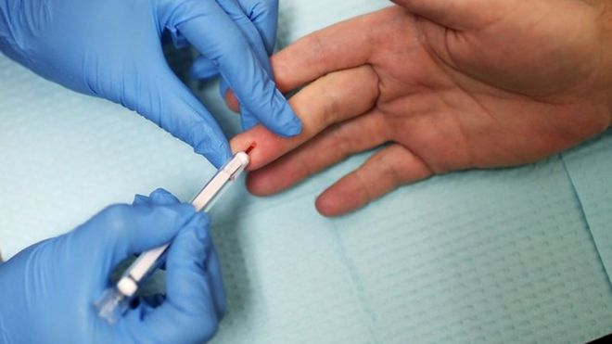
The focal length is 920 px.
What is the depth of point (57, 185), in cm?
48.8
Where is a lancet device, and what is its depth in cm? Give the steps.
Pixel: (158, 255)
Edges: (100, 316), (252, 146)
Size in pixels = √((252 - 100)² + (316 - 146)²) = 228 px
True size ≈ 10.2 cm
Depth = focal length · true size / size in pixels = 920 · 10.2 / 228 = 41.2 cm
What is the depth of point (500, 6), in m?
0.42
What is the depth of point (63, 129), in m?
0.49
